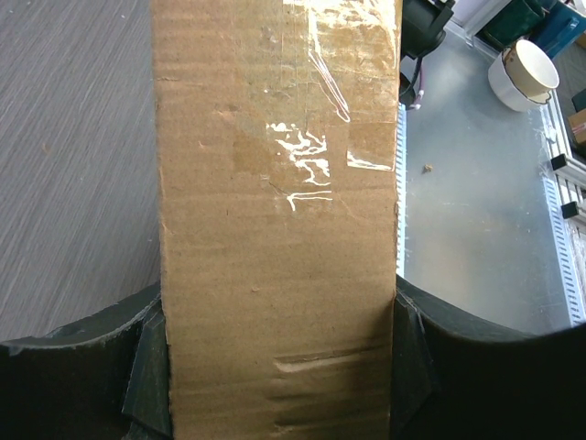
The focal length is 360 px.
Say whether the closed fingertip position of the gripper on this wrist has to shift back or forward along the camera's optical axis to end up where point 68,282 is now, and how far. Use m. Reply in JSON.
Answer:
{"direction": "forward", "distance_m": 0.154}

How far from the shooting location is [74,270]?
308 millimetres

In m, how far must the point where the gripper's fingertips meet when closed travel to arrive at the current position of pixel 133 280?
0.229

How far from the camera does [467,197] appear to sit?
57.6cm

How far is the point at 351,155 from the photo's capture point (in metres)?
0.093

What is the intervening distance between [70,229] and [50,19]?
242 millimetres

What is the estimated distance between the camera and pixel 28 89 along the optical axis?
1.138ft

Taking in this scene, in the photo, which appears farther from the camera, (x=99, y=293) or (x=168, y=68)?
(x=99, y=293)

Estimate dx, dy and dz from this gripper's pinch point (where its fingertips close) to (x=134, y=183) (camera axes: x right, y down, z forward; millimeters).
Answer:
(-156, -56, 208)

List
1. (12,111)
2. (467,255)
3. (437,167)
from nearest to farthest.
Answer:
(12,111)
(467,255)
(437,167)

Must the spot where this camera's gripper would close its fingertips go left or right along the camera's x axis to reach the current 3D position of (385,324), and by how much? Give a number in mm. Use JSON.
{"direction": "right", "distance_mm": 29}

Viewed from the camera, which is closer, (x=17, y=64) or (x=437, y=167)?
(x=17, y=64)

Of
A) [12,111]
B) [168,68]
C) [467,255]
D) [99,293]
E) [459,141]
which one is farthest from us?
[459,141]

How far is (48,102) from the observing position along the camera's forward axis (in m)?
0.350

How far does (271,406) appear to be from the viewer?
0.094 m

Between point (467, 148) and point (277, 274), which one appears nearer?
point (277, 274)

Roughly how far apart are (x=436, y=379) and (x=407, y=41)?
1.638ft

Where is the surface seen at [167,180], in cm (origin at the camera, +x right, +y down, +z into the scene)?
(-3.0, -1.0, 8.6)

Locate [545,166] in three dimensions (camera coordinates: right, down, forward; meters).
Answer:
(0.510, -0.113, 0.721)

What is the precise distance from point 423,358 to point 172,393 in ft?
0.205

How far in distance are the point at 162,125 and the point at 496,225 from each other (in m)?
0.617

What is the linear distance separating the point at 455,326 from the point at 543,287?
626 millimetres

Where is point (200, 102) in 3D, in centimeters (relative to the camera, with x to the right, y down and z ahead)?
(-2.2, -2.9, 8.6)

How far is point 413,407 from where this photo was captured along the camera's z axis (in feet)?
0.285

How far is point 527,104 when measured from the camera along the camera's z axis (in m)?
0.720

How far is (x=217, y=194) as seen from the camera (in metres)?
0.087

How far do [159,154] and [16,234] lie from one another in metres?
0.296
